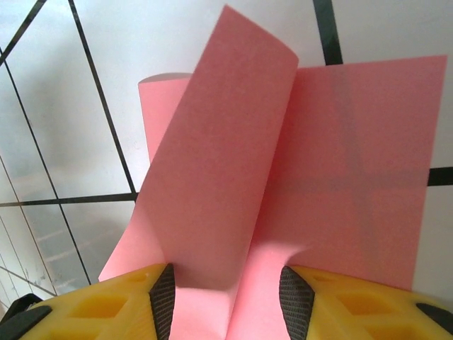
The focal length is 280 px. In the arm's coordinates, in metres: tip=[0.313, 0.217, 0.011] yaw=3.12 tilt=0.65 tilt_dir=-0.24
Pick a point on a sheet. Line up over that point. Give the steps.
Sheet: pixel (220, 178)
Where the gripper would land: (232, 276)
Error right in the picture: about 0.000 m
Error up in the picture: about 0.037 m
Picture right, in the arm's axes = (cos(yaw), sin(yaw)) = (cos(3.12), sin(3.12)) = (-1.000, 0.022)
Picture up, in the arm's axes = (-sin(yaw), cos(yaw)) = (-0.022, -1.000)
Move = error right * picture right + error up * picture up = 0.000 * (-1.000, 0.022) + 0.037 * (-0.022, -1.000) = (-0.001, -0.037) m
Target = tip + move = (0.313, 0.217) + (-0.001, -0.037) = (0.312, 0.180) m
Distance to move = sqrt((-0.001)^2 + (-0.037)^2) = 0.037 m
Lined up before the move (within 0.02 m)? 0.037 >= 0.02, so no
